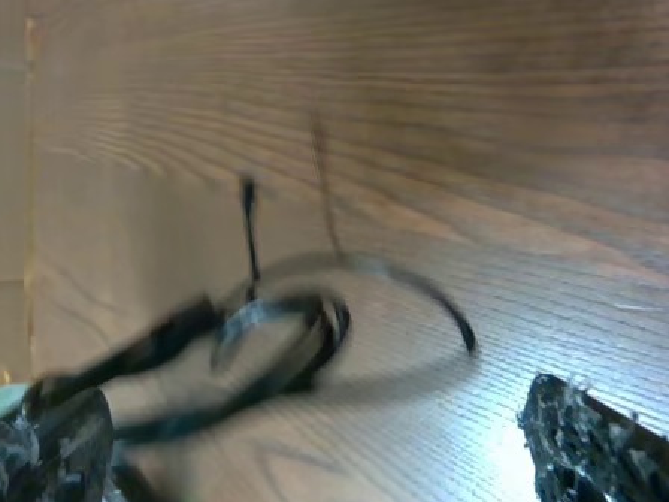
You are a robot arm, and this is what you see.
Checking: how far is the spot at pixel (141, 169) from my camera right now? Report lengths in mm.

The camera is 542 mm from the spot at pixel (141, 169).

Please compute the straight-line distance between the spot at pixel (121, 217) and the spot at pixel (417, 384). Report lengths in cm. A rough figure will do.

44 cm

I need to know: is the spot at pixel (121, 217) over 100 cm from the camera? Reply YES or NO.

NO

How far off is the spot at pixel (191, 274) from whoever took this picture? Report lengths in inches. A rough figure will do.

19 in from the camera.

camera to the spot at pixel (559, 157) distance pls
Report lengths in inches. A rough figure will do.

It's about 9 in away.

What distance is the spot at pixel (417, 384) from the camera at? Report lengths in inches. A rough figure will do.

The spot at pixel (417, 384) sits about 12 in away.

